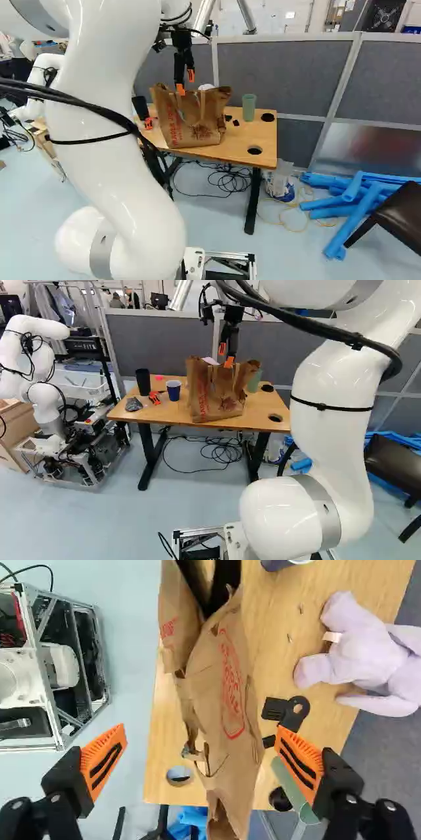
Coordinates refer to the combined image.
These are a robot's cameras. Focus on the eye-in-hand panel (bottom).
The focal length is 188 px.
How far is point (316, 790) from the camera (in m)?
0.117
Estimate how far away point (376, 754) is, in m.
0.522
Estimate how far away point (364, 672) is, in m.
0.392
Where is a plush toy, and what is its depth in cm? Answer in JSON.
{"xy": [369, 657], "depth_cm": 37.2}
